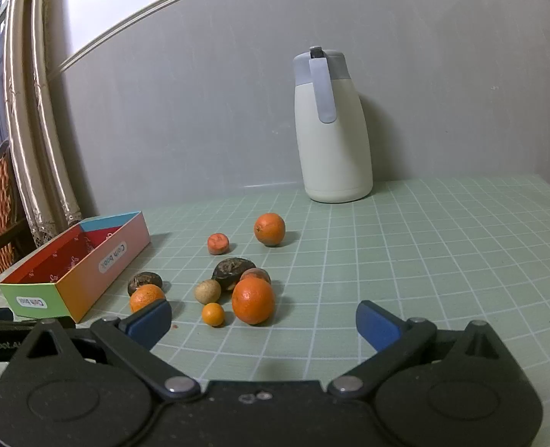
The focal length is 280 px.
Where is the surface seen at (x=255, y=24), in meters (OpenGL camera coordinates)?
(-0.038, 0.439, -0.514)

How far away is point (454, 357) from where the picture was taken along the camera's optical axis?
59 mm

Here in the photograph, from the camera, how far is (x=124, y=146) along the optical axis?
71.1 cm

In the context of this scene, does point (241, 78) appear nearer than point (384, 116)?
No

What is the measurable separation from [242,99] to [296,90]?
6.84 inches

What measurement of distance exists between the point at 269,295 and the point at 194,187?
0.535m

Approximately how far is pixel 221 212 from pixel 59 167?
0.638 metres

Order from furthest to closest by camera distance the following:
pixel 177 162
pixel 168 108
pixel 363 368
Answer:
1. pixel 177 162
2. pixel 168 108
3. pixel 363 368

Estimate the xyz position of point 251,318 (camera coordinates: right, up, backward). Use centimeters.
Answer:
(-1.9, -7.8, -22.7)

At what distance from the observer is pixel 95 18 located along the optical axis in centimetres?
58.7

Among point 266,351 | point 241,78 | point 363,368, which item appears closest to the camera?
point 363,368

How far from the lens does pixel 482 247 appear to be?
272 millimetres

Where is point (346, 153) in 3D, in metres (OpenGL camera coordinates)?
(0.118, 0.116, -0.452)

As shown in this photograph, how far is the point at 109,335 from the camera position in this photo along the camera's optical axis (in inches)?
2.88

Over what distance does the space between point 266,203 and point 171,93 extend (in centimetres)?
37.7

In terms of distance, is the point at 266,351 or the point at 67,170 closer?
the point at 266,351

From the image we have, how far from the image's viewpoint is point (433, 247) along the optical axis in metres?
0.299

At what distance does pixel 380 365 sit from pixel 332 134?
424 mm

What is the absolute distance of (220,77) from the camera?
58.1 centimetres

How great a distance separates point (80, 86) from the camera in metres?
0.672

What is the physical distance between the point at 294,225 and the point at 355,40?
406mm

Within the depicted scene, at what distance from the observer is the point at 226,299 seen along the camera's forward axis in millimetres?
281

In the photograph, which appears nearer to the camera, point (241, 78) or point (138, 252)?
point (138, 252)
